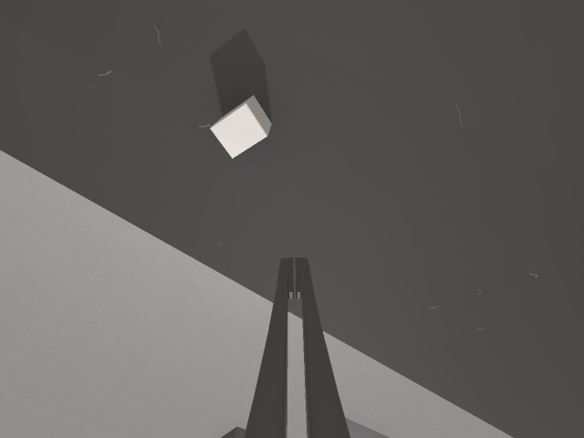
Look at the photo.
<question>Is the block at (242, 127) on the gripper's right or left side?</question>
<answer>From what I can see, left.</answer>
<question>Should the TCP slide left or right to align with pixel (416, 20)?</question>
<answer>Pretty sure it's right.</answer>
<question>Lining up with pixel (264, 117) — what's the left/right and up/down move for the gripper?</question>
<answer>The move is 0.8 inches left and 1.0 inches up.</answer>
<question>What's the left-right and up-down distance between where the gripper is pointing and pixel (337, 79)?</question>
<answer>1.3 inches right and 1.9 inches up, then it's aligned.</answer>
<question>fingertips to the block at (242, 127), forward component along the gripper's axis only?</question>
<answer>About 4.3 inches along the axis.</answer>
